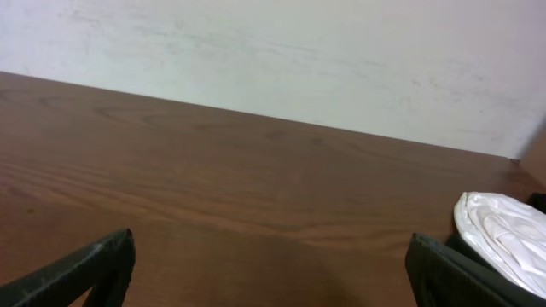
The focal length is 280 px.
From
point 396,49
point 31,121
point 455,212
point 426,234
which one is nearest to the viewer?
point 426,234

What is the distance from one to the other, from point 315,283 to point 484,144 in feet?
1.857

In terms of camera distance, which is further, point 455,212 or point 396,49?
point 396,49

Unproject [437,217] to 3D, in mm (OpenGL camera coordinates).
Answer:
(238, -94, -392)

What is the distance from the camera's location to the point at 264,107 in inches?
23.75

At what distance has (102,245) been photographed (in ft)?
0.260

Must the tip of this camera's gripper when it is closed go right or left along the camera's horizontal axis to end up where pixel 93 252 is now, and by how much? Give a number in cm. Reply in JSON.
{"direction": "left", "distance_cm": 4.8}

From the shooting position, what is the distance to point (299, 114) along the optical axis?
60.7 cm

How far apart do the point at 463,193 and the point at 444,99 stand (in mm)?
216

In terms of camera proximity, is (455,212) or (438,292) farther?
(455,212)

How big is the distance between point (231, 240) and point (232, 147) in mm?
204

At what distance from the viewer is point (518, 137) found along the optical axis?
59.4cm

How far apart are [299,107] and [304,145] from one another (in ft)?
0.372

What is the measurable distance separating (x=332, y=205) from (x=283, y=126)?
0.241 metres

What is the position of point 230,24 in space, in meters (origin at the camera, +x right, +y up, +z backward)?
(-0.075, 0.244, -0.524)

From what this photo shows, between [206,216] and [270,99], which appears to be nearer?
[206,216]

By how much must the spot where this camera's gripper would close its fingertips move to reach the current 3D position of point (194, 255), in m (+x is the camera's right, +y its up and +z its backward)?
(-0.078, -0.070, -0.187)

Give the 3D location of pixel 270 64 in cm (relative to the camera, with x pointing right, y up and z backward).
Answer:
(-0.1, 17.7, -55.7)

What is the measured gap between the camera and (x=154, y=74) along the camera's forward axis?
586 millimetres

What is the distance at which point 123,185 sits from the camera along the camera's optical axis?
0.355 meters

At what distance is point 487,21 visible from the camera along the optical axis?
493 mm

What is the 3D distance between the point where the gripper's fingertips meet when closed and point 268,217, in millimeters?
254

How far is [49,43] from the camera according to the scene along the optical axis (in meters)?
0.573

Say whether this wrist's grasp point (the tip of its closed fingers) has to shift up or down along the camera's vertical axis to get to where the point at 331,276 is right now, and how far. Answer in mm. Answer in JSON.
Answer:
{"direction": "down", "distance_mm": 93}

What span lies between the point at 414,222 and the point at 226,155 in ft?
0.960

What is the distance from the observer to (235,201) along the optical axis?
36.1 cm

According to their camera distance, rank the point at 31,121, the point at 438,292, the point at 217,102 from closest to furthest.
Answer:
the point at 438,292 < the point at 31,121 < the point at 217,102
